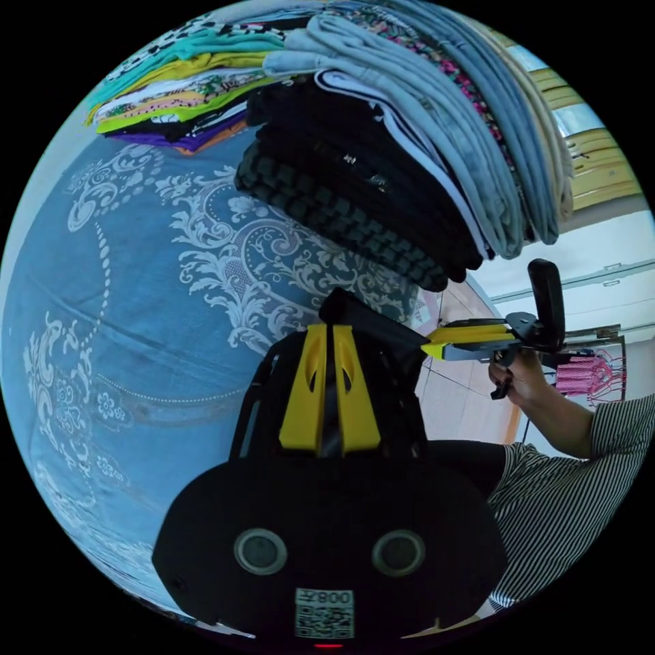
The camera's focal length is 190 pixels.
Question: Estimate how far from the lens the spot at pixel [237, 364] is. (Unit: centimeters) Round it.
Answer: It's roughly 28 cm from the lens.

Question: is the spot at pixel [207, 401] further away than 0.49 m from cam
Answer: No

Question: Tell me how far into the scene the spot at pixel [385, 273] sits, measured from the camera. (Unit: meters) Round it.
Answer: Its depth is about 0.41 m.

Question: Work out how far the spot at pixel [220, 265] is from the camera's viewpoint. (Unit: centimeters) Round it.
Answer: 28 cm or so.

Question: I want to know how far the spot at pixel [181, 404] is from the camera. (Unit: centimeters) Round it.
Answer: 24 cm from the camera.

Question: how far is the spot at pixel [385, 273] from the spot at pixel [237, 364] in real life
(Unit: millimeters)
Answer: I'd say 348 mm.

